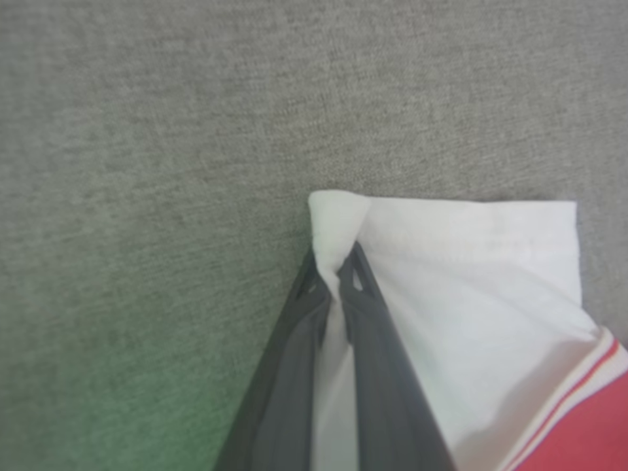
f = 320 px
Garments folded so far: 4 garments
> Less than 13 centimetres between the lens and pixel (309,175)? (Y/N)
Y
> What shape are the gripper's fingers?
They are long and taper toward narrow tips.
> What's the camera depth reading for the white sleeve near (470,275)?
about 9.5 centimetres
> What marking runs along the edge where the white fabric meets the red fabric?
A thin red stripe runs along a white band there.
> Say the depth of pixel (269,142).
about 8.4 centimetres
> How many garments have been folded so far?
4 garments have been folded so far.
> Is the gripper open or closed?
The gripper is closed, with its dark fingers pinching the white fabric.
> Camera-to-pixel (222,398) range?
about 9.0 centimetres
